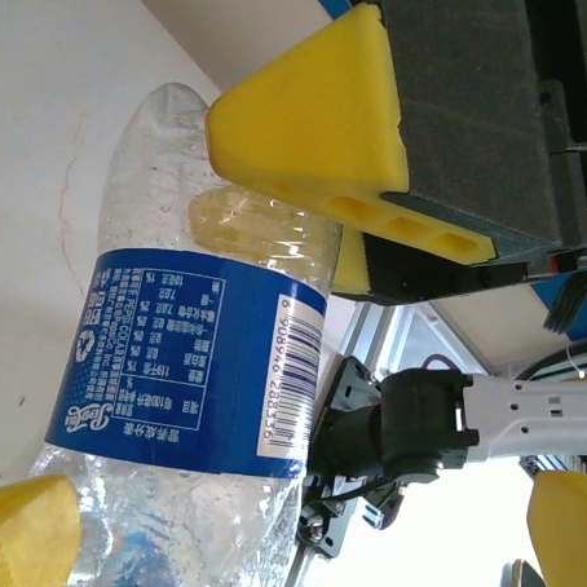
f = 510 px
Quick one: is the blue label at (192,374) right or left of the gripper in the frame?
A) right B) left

B) left

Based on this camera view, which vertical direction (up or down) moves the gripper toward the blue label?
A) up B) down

A) up

